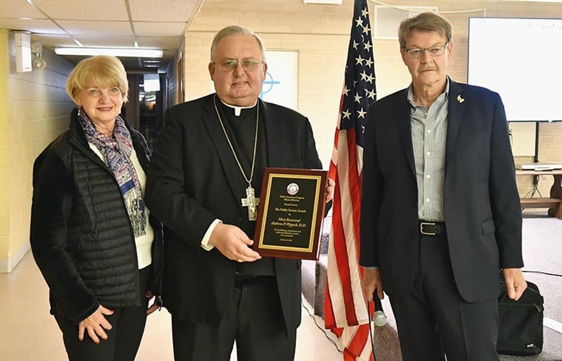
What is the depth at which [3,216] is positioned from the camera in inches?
229

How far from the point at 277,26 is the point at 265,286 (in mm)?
5677

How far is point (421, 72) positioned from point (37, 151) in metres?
5.84

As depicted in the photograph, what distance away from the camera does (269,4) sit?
718 centimetres

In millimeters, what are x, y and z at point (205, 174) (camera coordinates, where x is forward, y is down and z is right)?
(2020, -21, -252)

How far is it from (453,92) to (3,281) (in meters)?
4.83

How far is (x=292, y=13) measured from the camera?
286 inches

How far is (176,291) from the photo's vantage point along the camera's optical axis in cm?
203

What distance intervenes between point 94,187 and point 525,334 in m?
1.99

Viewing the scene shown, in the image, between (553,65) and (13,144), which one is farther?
(553,65)

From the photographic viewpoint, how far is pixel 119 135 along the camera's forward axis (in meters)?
2.19

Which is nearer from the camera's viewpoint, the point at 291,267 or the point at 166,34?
the point at 291,267

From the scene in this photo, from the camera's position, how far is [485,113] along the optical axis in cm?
202

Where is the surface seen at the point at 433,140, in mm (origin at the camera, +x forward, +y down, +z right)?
(2047, -136, 518)

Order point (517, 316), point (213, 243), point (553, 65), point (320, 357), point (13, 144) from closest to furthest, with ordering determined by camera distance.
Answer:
point (213, 243)
point (517, 316)
point (320, 357)
point (13, 144)
point (553, 65)

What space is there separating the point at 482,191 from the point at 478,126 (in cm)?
21

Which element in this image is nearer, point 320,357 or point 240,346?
point 240,346

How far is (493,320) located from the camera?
2049 millimetres

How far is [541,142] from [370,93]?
564 cm

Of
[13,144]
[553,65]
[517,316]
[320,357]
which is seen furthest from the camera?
[553,65]

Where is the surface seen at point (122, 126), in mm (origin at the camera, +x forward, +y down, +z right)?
(2252, -203, -592)

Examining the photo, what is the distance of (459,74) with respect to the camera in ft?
25.0

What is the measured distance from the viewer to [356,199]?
10.4 ft
